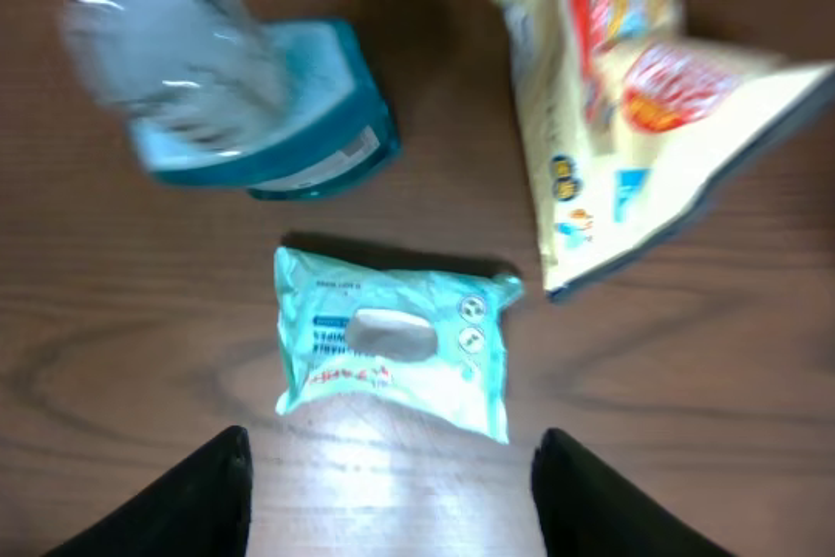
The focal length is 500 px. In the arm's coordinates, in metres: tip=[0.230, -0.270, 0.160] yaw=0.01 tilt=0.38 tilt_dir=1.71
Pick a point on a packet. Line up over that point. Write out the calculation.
Packet: at (390, 334)
Going straight down, the gripper lands at: (400, 326)
Gap right in the image ≈ -0.005 m
Gap up in the image ≈ -0.004 m
Image right, in the arm's axes = (cos(yaw), sin(yaw)) = (cos(0.01), sin(0.01)) = (1.000, 0.010)
Image up, in the arm's axes = (-sin(yaw), cos(yaw)) = (-0.010, 1.000)
Move = gap right × image right + gap up × image up = -0.005 × (1.000, 0.010) + (-0.004) × (-0.010, 1.000) = (-0.005, -0.004) m
Target = tip + move = (0.230, -0.270) + (-0.005, -0.004) = (0.225, -0.274) m
Distance to move = √((-0.005)² + (-0.004)²) = 0.006 m
Already lined up (within 0.02 m)? 0.006 < 0.02, so yes
